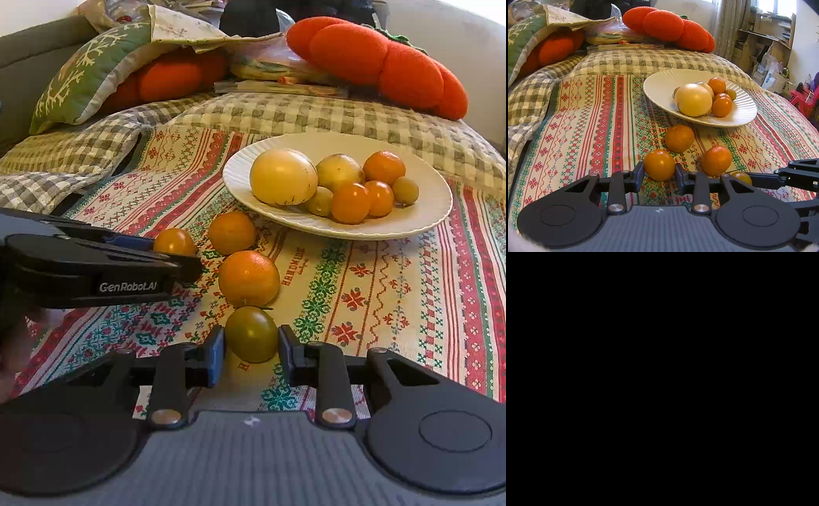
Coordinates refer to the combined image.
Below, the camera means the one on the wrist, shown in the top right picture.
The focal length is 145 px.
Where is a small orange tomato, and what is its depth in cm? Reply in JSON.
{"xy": [659, 165], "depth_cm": 13.9}
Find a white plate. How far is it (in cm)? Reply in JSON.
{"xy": [741, 109], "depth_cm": 23.8}
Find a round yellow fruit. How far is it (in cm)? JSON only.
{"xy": [692, 100], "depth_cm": 18.7}
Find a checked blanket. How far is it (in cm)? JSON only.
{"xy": [644, 62], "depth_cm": 31.4}
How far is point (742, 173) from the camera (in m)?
0.143
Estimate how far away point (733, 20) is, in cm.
148.8
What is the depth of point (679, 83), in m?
0.302
